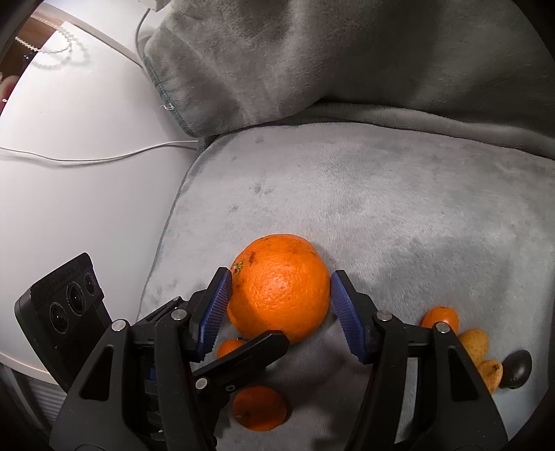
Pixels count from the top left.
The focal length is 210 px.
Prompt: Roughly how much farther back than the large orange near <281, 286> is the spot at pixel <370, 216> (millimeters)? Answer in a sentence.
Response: The spot at pixel <370, 216> is more remote from the camera than the large orange near <281, 286> by 36 millimetres.

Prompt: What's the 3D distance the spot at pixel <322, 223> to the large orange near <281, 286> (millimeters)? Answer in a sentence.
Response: The distance of the spot at pixel <322, 223> from the large orange near <281, 286> is about 72 millimetres.

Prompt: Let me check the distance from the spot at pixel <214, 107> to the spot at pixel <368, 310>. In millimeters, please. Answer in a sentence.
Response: The direct distance between the spot at pixel <214, 107> and the spot at pixel <368, 310> works out to 268 millimetres.

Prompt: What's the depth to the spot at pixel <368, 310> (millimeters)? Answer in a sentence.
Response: From the viewpoint of this photo, the spot at pixel <368, 310> is 78 millimetres away.

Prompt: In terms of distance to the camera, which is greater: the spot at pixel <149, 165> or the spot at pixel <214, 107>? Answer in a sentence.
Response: Between the spot at pixel <149, 165> and the spot at pixel <214, 107>, the one lying at greater depth is the spot at pixel <149, 165>.

